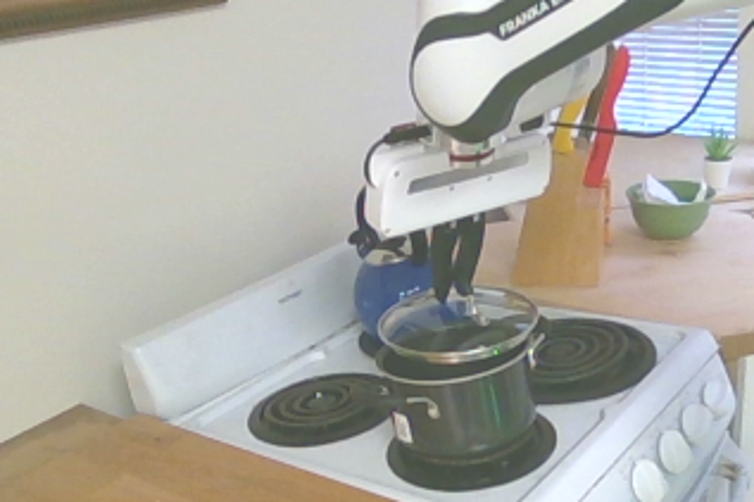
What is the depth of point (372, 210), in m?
0.881
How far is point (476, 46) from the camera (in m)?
0.695
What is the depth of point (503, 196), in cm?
94.6
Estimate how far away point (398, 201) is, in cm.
87.6
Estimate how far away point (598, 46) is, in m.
0.653
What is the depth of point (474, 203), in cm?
92.9
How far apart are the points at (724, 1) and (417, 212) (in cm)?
36.1
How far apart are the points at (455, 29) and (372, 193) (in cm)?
21.1
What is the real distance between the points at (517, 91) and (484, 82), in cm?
2.6
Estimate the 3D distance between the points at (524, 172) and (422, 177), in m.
0.120
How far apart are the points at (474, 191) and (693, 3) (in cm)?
34.1
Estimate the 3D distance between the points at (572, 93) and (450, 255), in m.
0.232
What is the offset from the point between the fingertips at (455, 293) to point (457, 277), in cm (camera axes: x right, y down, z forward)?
0.3, -1.6, -2.4
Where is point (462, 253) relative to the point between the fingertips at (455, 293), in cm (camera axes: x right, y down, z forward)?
0.7, -4.0, -2.9
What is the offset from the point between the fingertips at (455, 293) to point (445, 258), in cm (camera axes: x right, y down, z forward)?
-0.9, -3.4, -4.1
